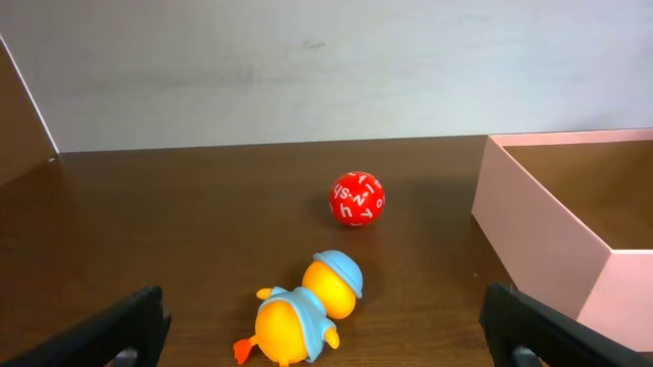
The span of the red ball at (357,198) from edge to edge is 0.062 meters.
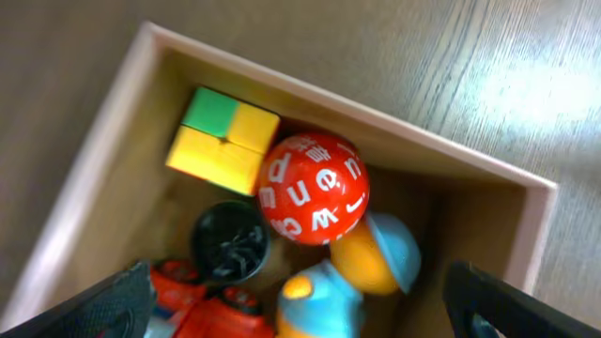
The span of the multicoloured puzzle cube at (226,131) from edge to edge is 0.051 meters.
